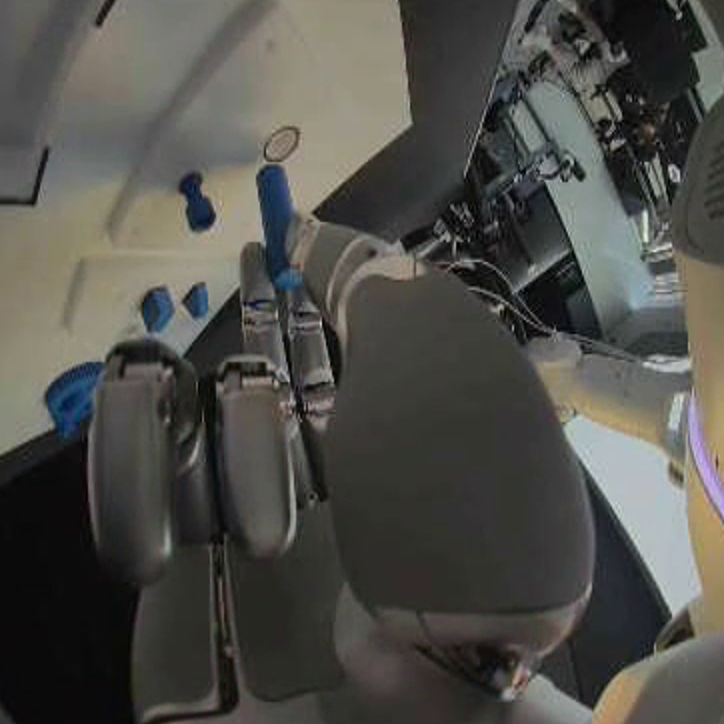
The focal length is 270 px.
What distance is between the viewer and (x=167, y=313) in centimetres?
15.0

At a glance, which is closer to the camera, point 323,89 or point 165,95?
point 165,95

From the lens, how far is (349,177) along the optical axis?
21.2 cm

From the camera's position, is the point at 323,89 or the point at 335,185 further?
the point at 335,185

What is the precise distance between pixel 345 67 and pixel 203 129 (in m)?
0.07

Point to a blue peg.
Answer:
(271, 213)

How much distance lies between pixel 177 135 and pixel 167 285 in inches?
4.10

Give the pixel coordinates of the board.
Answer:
(9, 261)

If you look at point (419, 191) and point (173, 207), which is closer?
point (173, 207)

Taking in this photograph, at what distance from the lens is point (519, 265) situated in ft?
3.99

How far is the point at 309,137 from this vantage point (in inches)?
5.30

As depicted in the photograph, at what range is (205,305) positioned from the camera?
7.55 inches

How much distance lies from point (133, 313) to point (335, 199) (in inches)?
7.47

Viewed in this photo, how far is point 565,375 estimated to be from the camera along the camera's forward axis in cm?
38.1

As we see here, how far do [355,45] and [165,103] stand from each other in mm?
89

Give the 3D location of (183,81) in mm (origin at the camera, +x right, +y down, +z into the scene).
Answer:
(-63, -77, 61)

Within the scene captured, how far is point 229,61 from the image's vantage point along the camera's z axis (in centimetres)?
6.6

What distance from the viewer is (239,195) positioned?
0.447ft

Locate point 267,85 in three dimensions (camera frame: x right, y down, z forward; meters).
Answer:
(-0.041, -0.094, 0.086)
